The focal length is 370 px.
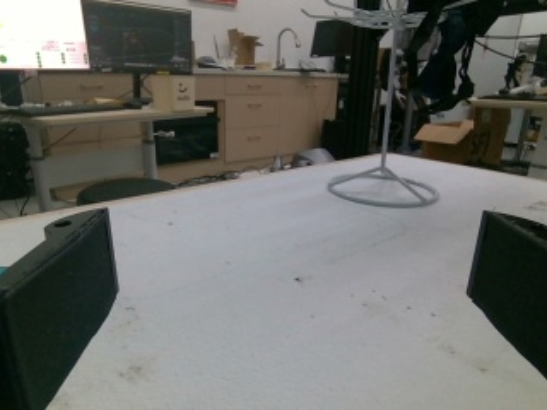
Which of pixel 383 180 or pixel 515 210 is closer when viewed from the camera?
pixel 515 210

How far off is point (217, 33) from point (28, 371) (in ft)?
10.63

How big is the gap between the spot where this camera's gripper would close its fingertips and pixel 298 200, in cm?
32.4

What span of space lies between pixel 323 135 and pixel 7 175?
8.170ft

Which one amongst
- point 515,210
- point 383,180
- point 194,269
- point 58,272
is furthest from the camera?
point 383,180

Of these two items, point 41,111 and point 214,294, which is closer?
point 214,294

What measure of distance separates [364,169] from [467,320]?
0.39 meters

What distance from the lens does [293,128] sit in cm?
328.0

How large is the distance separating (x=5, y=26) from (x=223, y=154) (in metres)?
1.72

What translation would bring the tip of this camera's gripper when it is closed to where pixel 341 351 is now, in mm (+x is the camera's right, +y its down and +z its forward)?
(31, 71, 84)

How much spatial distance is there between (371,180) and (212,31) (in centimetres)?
280.7

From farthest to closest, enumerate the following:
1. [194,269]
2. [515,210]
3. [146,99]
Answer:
[146,99]
[515,210]
[194,269]

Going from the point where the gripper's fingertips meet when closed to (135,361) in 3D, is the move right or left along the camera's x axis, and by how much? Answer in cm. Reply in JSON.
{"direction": "left", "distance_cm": 7.3}

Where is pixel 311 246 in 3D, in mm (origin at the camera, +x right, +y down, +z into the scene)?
(32, 36, 318)

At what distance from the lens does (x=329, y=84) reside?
341.6 centimetres

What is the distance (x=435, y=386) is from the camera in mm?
176

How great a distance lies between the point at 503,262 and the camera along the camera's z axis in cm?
8.5

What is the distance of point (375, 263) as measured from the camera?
0.29 metres

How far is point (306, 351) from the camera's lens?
19.6cm

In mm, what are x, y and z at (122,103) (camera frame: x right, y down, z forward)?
(-667, -448, 1591)

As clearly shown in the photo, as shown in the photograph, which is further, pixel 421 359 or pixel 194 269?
pixel 194 269

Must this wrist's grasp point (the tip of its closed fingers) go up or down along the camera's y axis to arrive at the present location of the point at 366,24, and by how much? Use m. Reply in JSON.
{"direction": "up", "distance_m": 0.217}

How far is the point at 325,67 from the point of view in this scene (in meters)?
3.57

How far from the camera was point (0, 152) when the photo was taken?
2040 millimetres

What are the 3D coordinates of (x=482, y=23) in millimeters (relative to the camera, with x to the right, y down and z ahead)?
(221, -193, 400)

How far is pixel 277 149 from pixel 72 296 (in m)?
3.20

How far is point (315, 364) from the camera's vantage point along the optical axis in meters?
0.19
